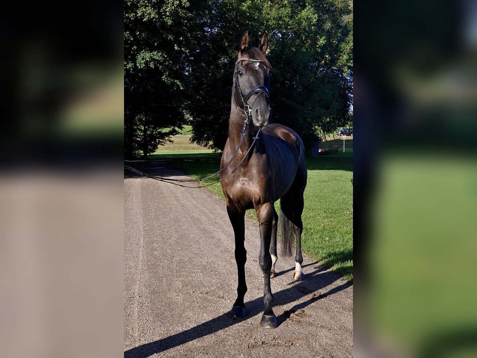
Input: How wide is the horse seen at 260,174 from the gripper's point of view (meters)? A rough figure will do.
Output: Around 0.63 meters across.
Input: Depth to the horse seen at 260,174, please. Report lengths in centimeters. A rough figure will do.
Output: 394 centimeters.
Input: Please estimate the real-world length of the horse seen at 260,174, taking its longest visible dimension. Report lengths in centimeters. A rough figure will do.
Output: Probably 215 centimeters.
